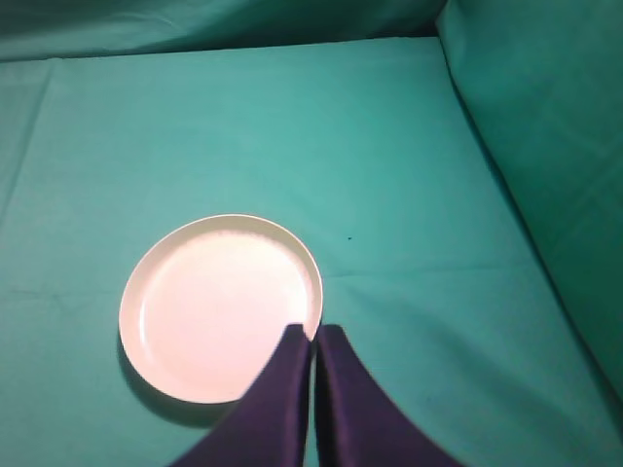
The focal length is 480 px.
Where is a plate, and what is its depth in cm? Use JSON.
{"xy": [215, 306], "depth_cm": 46.5}
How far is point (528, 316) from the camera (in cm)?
44.8
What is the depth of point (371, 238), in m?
0.499
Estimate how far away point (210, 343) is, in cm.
44.7
